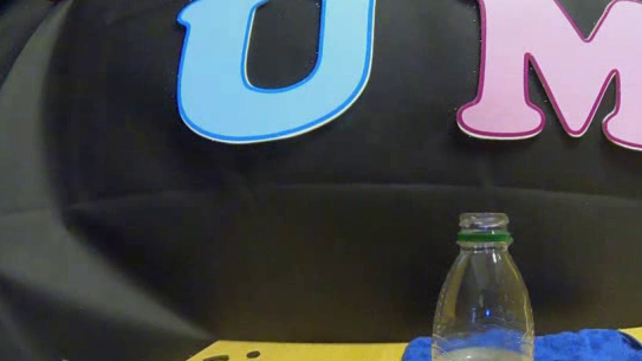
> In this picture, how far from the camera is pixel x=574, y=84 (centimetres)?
40.9 cm
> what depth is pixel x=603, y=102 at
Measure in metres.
0.401 m
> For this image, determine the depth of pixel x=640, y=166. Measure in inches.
15.5 in
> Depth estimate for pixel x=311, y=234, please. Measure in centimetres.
50.8 cm
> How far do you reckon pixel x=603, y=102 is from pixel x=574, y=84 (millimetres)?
51 mm
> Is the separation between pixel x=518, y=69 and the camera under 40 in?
yes
